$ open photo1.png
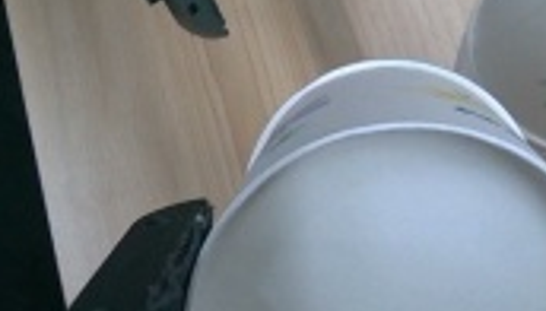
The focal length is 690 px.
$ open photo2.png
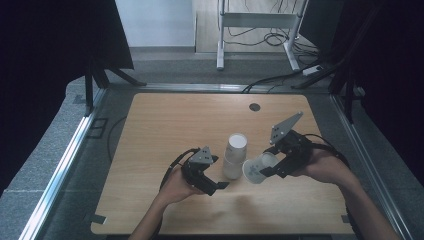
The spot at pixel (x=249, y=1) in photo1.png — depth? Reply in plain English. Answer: Looks like 33.8 cm.
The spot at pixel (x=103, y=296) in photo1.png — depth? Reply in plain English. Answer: It's 7.5 cm away.
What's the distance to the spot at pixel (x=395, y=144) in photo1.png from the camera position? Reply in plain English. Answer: Somewhere near 7.6 cm.
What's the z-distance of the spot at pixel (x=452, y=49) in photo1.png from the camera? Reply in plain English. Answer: The camera is 31.7 cm from the spot at pixel (x=452, y=49) in photo1.png.
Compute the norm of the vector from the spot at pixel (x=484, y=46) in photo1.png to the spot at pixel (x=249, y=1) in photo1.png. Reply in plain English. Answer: They're about 16.2 cm apart.
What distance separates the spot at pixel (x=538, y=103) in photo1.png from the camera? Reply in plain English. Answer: Its depth is about 18.6 cm.
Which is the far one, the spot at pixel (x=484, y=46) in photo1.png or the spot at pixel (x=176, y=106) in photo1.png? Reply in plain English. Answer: The spot at pixel (x=176, y=106) in photo1.png sits farther back.
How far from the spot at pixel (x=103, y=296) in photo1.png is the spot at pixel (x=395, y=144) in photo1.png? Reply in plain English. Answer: Just about 3.6 cm.
